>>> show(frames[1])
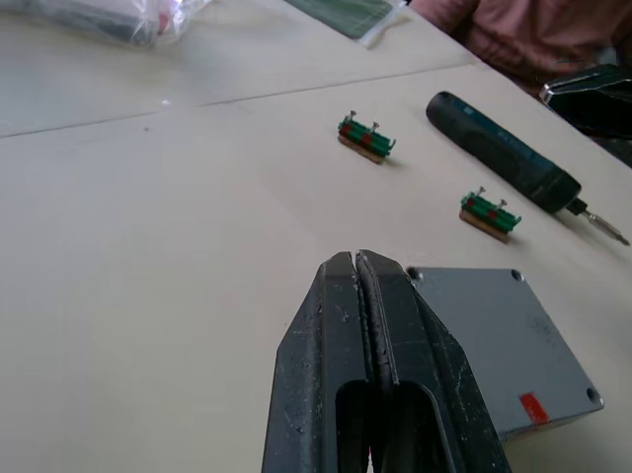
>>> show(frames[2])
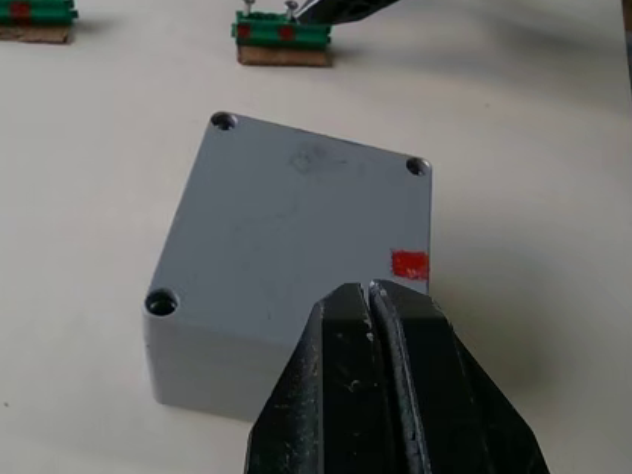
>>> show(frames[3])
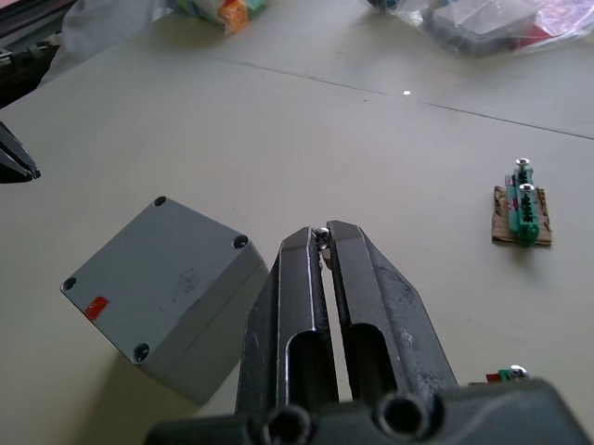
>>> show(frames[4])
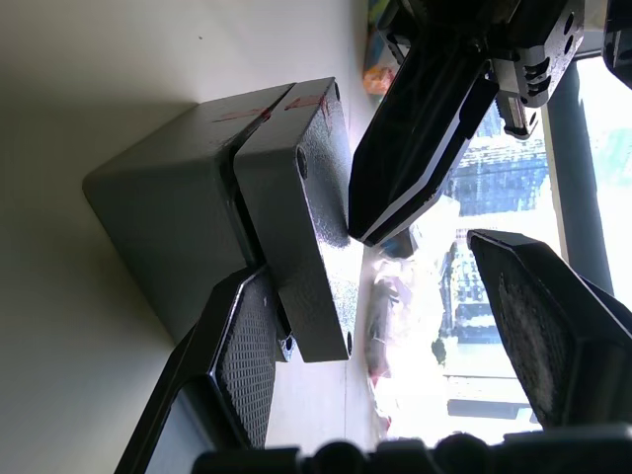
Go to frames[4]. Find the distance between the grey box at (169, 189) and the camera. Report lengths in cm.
Roughly 8.7 cm from the viewpoint.
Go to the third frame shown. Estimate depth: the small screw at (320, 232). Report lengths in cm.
9.6 cm from the camera.
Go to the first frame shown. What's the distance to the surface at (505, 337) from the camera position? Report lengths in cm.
Looks like 17.5 cm.
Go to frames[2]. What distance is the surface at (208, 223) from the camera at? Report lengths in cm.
About 16.5 cm from the camera.
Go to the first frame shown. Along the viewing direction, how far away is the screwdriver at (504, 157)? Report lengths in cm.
About 39.9 cm from the camera.
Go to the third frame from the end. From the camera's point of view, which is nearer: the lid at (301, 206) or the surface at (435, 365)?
The surface at (435, 365) is nearer.
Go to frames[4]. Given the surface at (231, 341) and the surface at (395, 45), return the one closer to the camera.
The surface at (231, 341), I think.
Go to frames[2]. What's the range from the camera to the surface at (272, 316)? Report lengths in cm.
15.3 cm.
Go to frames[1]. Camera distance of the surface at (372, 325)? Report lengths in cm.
I'd say 6.8 cm.
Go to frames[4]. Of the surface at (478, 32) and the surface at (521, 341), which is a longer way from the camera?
It would be the surface at (478, 32).
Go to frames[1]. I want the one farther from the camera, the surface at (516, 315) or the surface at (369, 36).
The farther one is the surface at (369, 36).
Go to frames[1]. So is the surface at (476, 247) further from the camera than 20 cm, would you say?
Yes
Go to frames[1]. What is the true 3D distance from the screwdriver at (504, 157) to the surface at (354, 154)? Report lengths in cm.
Roughly 17.5 cm.
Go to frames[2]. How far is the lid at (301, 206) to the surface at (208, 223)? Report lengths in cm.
The distance is about 2.8 cm.
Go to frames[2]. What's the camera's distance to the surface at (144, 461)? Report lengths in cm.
Around 17.4 cm.
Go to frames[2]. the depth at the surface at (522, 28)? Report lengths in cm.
Looks like 36.3 cm.
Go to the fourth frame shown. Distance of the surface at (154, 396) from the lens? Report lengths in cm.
Roughly 6.1 cm from the viewpoint.
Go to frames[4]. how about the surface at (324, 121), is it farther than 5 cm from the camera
Yes
